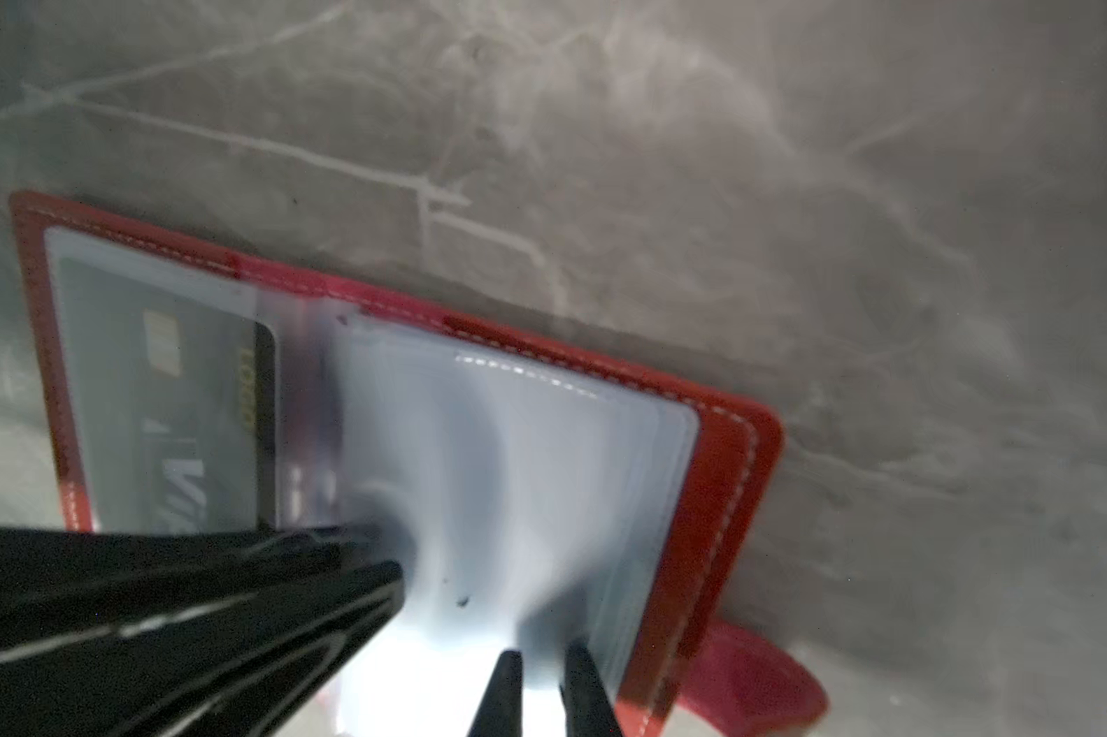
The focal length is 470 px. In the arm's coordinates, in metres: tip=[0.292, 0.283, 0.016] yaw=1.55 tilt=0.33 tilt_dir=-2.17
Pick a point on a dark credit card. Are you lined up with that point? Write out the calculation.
Dark credit card: pixel (187, 406)
Where the gripper would land: (538, 658)
Error right in the image ≈ -0.081 m
Error up in the image ≈ 0.045 m
Image right, in the arm's axes = (cos(yaw), sin(yaw)) = (cos(1.55), sin(1.55)) = (0.021, 1.000)
Image up, in the arm's axes = (-sin(yaw), cos(yaw)) = (-1.000, 0.021)
Move = error right × image right + error up × image up = -0.081 × (0.021, 1.000) + 0.045 × (-1.000, 0.021) = (-0.047, -0.080) m
Goal = tip + move = (0.292, 0.283) + (-0.047, -0.080) = (0.245, 0.203) m
Length of the move = √((-0.047)² + (-0.080)²) = 0.093 m
Lined up (within 0.02 m)? 0.093 ≥ 0.02, so no
